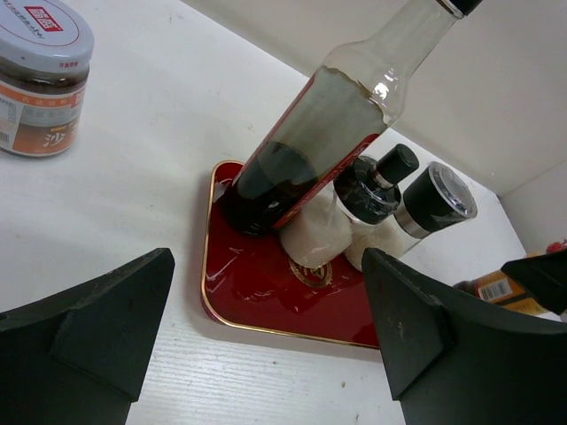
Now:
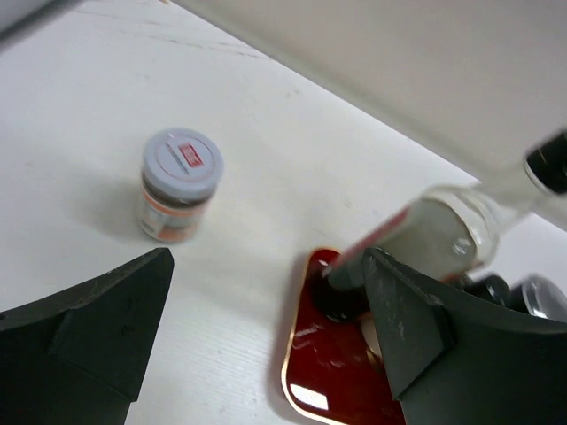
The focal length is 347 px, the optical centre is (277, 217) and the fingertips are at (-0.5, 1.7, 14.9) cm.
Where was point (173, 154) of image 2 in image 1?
[15, 12]
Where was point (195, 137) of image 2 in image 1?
[50, 2]
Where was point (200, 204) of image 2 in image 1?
[69, 91]
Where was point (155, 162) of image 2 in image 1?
out of view
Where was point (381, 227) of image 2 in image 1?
[286, 111]
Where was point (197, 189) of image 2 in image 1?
[58, 57]
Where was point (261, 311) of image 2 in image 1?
[167, 231]
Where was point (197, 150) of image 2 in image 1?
[52, 15]
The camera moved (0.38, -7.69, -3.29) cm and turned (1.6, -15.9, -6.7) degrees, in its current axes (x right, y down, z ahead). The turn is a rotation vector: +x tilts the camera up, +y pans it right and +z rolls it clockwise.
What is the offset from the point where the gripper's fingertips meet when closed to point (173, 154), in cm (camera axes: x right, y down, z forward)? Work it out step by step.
In image 1: (15, 12)
Lens distortion: small
With the camera's turn undone = (15, 12) rotated by (-1.6, 15.9, 6.7) degrees = (165, 32)
Shift in y = 32 - 154 = -122 px
Pixels from centre = 32 - 217 = -185 px
Depth = (focal length * move down - pixels from centre * move ahead) / shift = (347 * (-7.69) - (-185) * (-3.29)) / (-122) = (-2668.43 - 608.65) / (-122) = -3277.08 / (-122) = 26.9 cm
Right of the camera = (x - centre x) * depth / focal length = (173 - 277) * 26.9 / 347 = -8.1 cm
Down from the camera = (y - centre y) * depth / focal length = (154 - 217) * 26.9 / 347 = -4.9 cm
Offset = (right, down, depth) - fingertips = (-8.1, -4.9, 26.9) - (-0.5, 1.7, 14.9) = (-7.6, -6.6, 12.0) cm
Between the fingers? no
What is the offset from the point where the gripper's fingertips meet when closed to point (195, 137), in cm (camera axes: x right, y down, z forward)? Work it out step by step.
In image 1: (50, 2)
Lens distortion: small
With the camera's turn undone = (50, 2) rotated by (-1.6, 15.9, 6.7) degrees = (193, 22)
Shift in y = 22 - 137 = -115 px
Pixels from centre = 22 - 217 = -195 px
Depth = (focal length * move down - pixels from centre * move ahead) / shift = (347 * (-7.69) - (-195) * (-3.29)) / (-115) = (-2668.43 - 641.55) / (-115) = -3309.98 / (-115) = 28.8 cm
Right of the camera = (x - centre x) * depth / focal length = (195 - 277) * 28.8 / 347 = -6.8 cm
Down from the camera = (y - centre y) * depth / focal length = (137 - 217) * 28.8 / 347 = -6.6 cm
Offset = (right, down, depth) - fingertips = (-6.8, -6.6, 28.8) - (-0.5, 1.7, 14.9) = (-6.3, -8.3, 13.9) cm
Between the fingers? no
